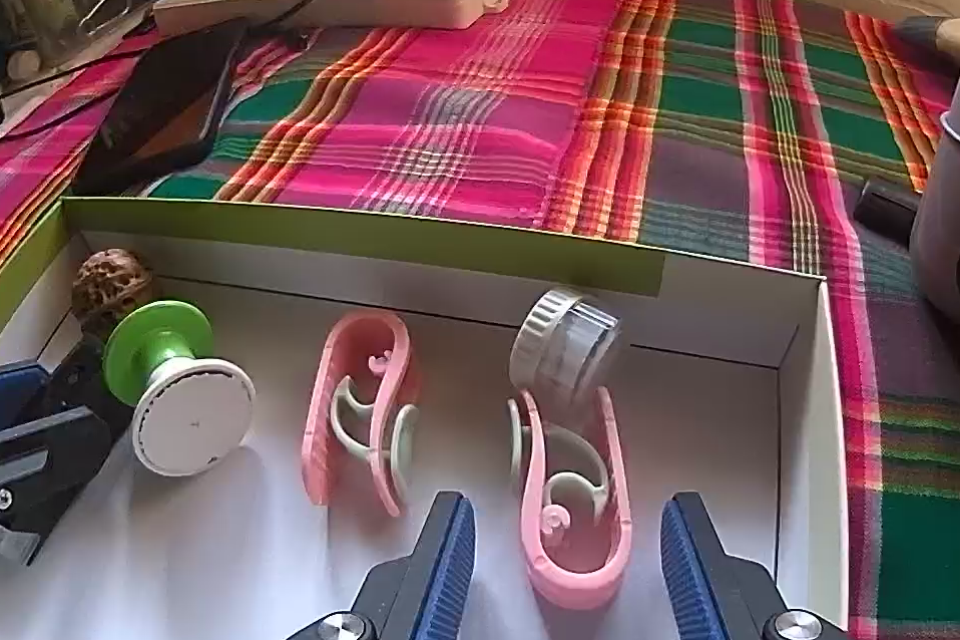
> If your eyes travel down the frame, which of the brown pitted nut near x=111, y=280 or the green-and-white spool is the final one they meet?
the green-and-white spool
> Should a centred tool travel towards or away from the right side of the frame to grab the brown pitted nut near x=111, y=280?
away from
> Scanning upward from the bottom edge of the image, which of the brown pitted nut near x=111, y=280 or the green-and-white spool do you hit first?
the green-and-white spool
> If you stood where the camera is, facing the same way, which way, right or left, would you turn your head to look straight at the brown pitted nut near x=111, y=280?
left
